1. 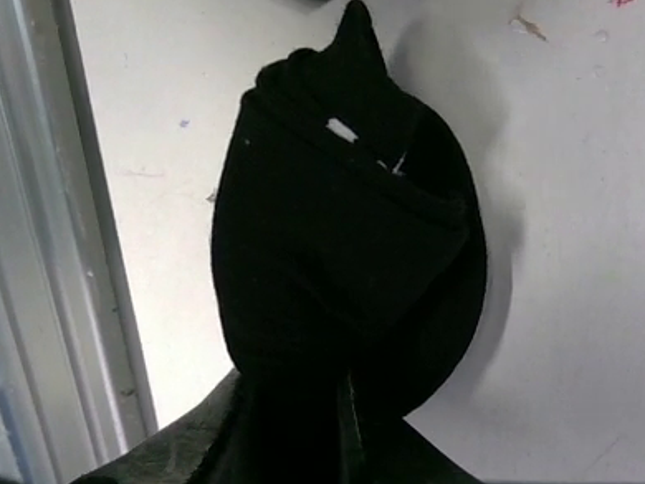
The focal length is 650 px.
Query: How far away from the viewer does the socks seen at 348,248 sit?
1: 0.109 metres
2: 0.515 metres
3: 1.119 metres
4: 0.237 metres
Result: 1
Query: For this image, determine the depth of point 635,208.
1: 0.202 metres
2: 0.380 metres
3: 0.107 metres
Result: 3
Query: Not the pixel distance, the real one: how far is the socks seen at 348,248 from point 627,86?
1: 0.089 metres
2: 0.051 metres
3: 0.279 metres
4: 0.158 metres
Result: 2
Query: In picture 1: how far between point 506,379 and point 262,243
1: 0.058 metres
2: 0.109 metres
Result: 1
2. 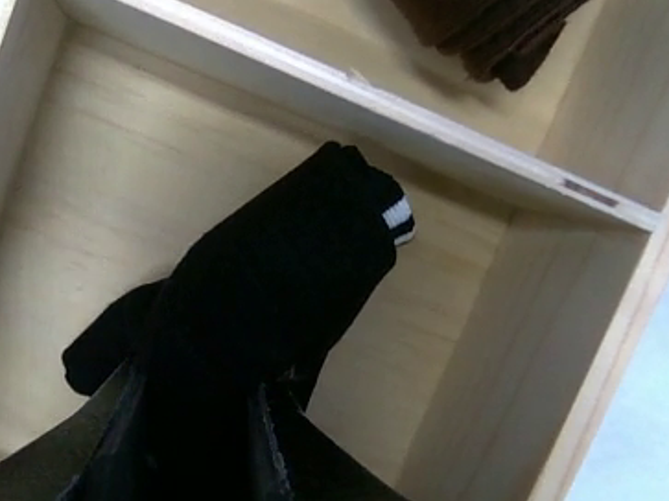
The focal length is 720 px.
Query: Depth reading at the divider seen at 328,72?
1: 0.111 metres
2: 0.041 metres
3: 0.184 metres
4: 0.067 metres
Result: 1
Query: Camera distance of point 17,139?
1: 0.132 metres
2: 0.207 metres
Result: 1
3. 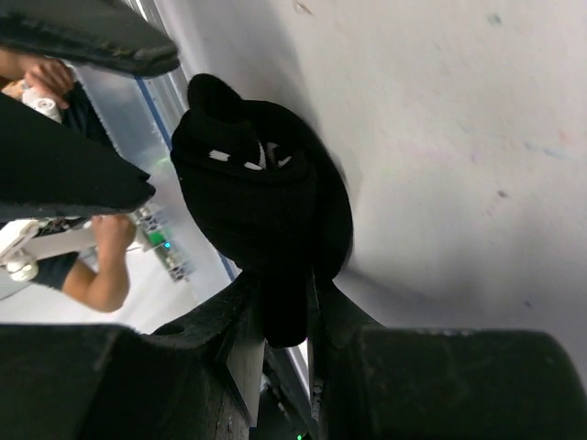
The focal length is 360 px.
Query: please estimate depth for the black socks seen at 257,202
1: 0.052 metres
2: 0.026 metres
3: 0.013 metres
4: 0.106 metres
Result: 4
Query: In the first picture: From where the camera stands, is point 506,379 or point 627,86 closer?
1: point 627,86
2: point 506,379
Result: 1
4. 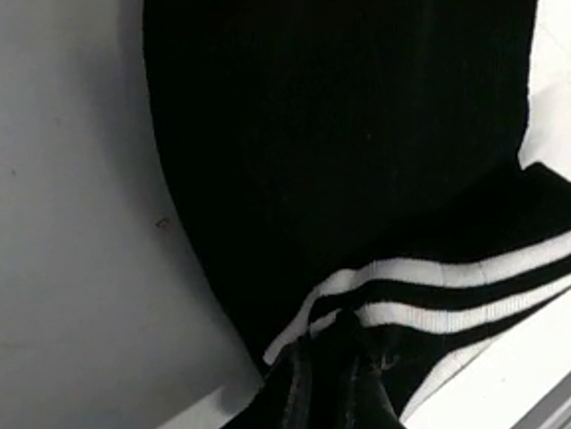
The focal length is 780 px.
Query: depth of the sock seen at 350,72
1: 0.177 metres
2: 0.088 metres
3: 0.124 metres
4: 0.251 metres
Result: 3
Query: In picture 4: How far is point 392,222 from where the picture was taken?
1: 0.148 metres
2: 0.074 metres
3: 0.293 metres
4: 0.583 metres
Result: 1
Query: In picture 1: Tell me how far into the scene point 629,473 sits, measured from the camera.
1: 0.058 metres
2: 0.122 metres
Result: 2
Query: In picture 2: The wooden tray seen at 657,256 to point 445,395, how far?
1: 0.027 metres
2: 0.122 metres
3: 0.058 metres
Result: 3
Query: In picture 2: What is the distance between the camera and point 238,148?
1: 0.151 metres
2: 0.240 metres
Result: 1
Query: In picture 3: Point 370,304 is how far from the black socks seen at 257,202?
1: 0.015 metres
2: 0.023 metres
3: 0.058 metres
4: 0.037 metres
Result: 3
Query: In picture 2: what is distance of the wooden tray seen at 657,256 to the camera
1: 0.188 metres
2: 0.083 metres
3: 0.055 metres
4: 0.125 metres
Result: 4
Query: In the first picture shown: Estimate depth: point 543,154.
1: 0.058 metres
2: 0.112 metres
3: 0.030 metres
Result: 2
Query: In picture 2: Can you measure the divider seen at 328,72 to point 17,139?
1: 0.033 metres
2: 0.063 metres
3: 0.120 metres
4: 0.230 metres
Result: 2
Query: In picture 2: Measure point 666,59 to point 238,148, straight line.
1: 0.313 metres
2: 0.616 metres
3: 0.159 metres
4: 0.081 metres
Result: 4
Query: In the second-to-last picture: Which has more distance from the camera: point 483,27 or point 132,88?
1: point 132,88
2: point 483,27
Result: 1
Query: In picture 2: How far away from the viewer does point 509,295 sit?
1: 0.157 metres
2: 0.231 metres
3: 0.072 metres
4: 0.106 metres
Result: 1
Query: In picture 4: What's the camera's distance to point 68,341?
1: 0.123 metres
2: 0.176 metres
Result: 1
